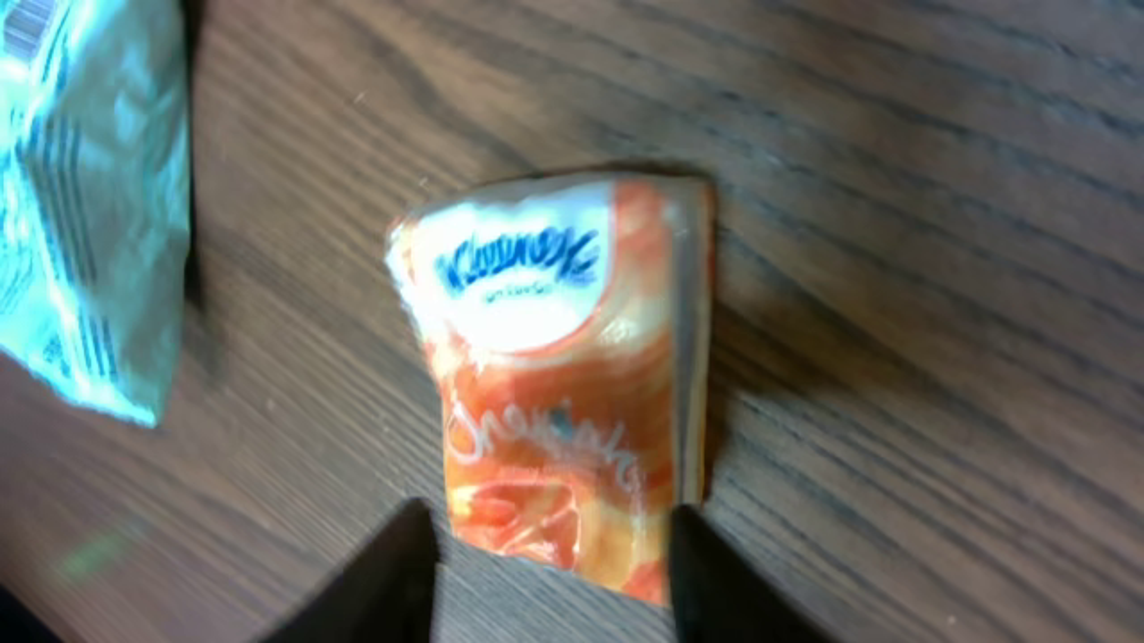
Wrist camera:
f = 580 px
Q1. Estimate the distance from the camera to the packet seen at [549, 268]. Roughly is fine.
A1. 9 centimetres

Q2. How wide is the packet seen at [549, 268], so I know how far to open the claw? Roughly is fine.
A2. 5 centimetres

